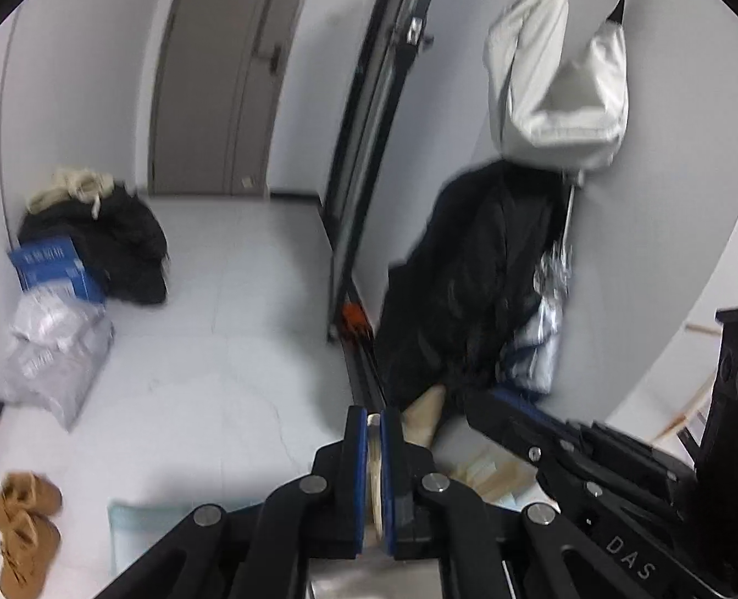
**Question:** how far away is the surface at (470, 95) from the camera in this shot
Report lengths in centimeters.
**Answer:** Approximately 62.6 cm

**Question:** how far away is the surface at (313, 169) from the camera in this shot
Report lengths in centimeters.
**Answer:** Approximately 223.6 cm

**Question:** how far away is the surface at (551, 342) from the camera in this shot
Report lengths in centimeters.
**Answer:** Approximately 39.4 cm

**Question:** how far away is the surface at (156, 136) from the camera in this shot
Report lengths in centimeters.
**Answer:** Approximately 174.1 cm

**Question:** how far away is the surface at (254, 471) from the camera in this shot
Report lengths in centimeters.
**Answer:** Approximately 69.8 cm

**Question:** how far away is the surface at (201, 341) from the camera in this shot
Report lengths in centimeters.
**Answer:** Approximately 101.1 cm

